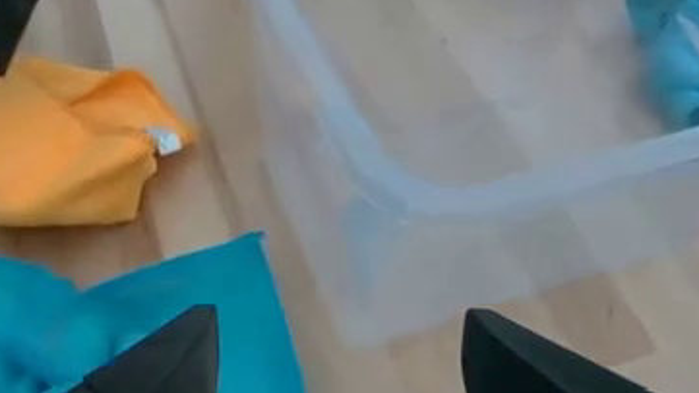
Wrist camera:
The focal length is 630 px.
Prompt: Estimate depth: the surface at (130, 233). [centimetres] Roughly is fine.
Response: It's 33 centimetres away.

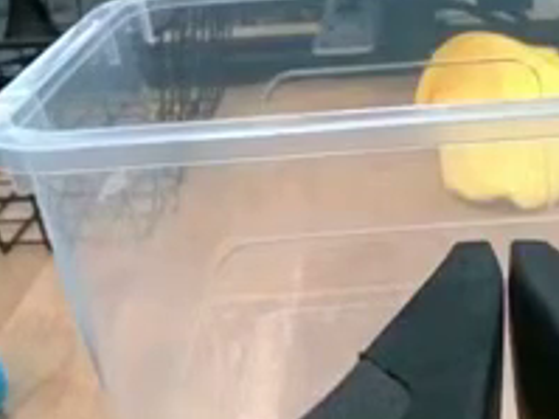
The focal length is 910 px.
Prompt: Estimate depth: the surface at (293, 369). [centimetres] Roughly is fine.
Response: It's 29 centimetres away.

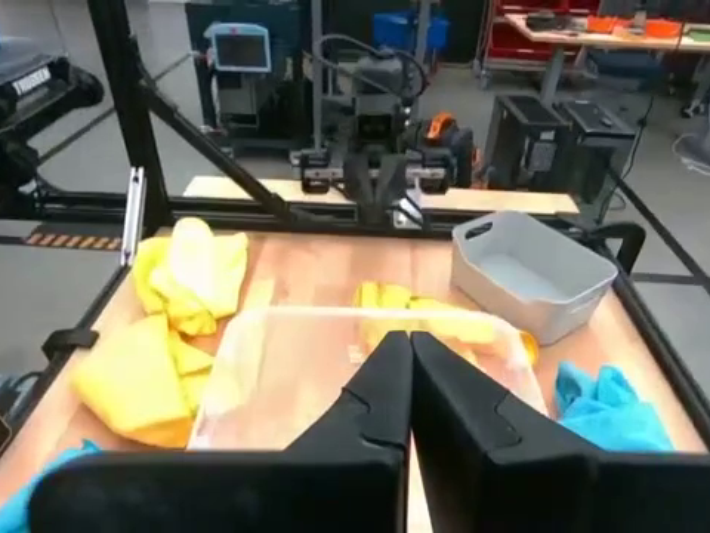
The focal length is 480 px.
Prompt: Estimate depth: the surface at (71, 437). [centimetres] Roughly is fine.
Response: It's 49 centimetres away.

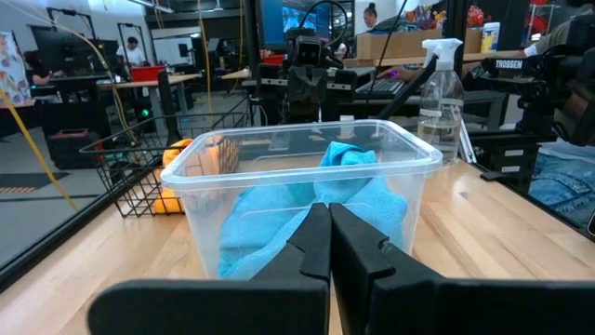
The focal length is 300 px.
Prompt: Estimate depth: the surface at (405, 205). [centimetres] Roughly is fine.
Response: It's 29 centimetres away.

